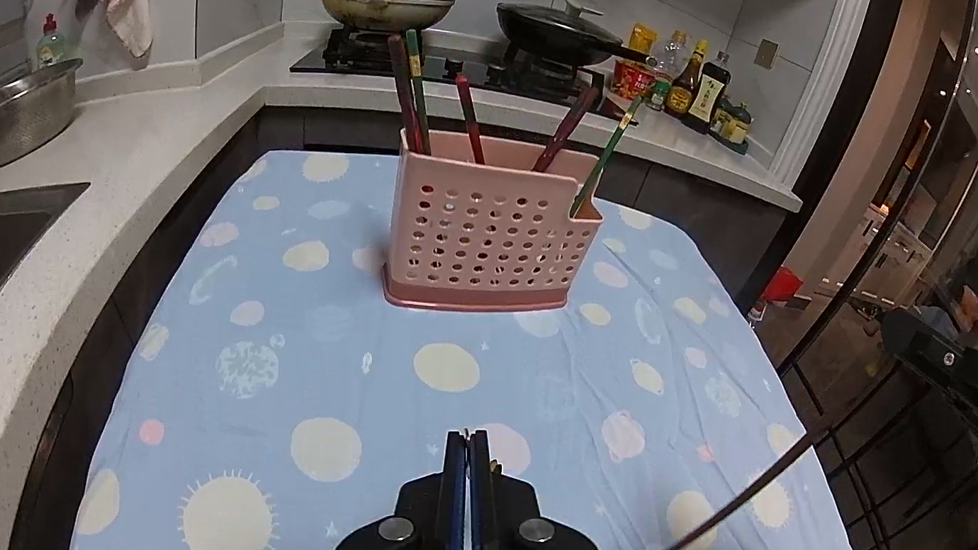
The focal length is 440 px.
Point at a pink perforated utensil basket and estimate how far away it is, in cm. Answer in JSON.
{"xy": [487, 235], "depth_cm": 35.2}
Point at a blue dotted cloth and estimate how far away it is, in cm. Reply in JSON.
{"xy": [279, 402], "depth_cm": 29.3}
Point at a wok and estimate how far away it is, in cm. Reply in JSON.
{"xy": [555, 34], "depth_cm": 80.1}
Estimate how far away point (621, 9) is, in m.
1.033
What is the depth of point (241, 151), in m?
0.609
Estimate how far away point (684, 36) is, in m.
1.017
